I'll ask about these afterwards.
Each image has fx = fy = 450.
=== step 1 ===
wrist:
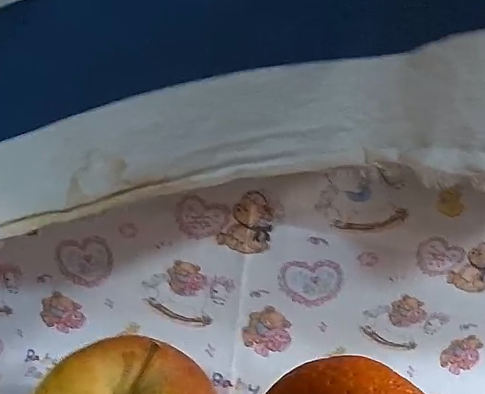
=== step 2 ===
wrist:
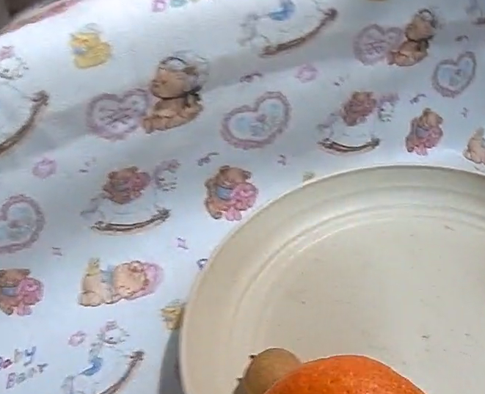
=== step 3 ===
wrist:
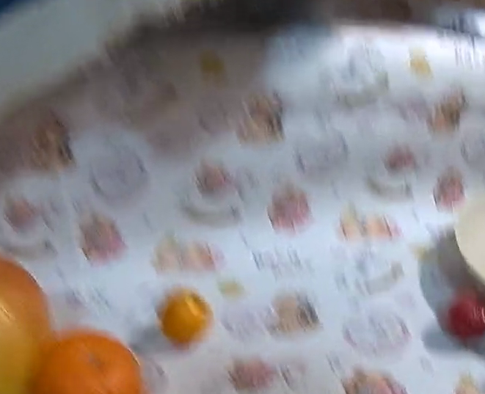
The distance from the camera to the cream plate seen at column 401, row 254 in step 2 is 20.8 cm.
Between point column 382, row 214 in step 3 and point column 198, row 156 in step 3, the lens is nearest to point column 198, row 156 in step 3.
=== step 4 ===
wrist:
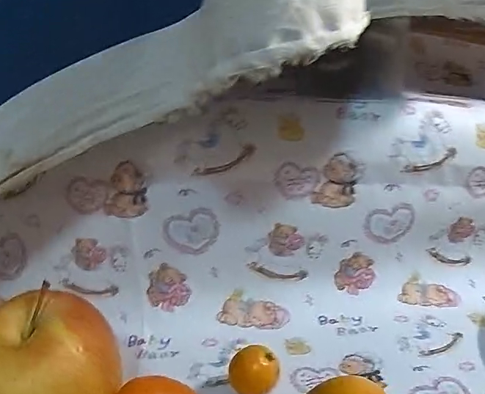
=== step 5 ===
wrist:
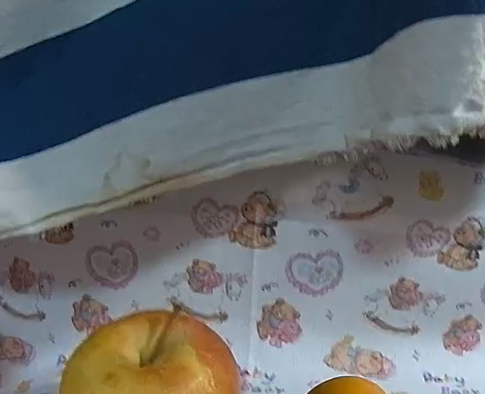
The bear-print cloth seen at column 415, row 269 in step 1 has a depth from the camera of 23.7 cm.
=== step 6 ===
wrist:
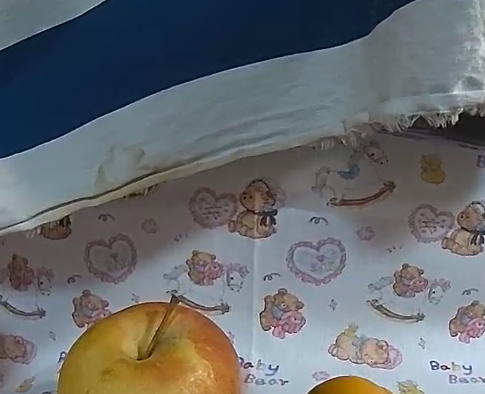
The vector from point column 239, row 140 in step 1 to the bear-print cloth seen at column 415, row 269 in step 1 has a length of 12.9 cm.
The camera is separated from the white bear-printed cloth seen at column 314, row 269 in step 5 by 28.0 cm.
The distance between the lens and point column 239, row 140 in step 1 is 18.0 cm.
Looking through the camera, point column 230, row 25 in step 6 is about 20.7 cm away.
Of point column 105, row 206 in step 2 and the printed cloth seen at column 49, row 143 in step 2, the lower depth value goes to the printed cloth seen at column 49, row 143 in step 2.
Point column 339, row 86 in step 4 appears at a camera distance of 29.7 cm.
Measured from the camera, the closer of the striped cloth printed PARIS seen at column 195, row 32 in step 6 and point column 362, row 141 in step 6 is the striped cloth printed PARIS seen at column 195, row 32 in step 6.
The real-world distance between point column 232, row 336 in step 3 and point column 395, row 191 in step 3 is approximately 17.2 cm.
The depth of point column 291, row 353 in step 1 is 26.7 cm.
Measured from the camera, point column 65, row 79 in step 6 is 22.1 cm away.
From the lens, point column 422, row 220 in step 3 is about 32.8 cm away.
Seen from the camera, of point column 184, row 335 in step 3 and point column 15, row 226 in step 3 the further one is point column 15, row 226 in step 3.
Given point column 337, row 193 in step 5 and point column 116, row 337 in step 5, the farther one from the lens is point column 337, row 193 in step 5.
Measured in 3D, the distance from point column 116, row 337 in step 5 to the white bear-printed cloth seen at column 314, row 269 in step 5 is 13.7 cm.
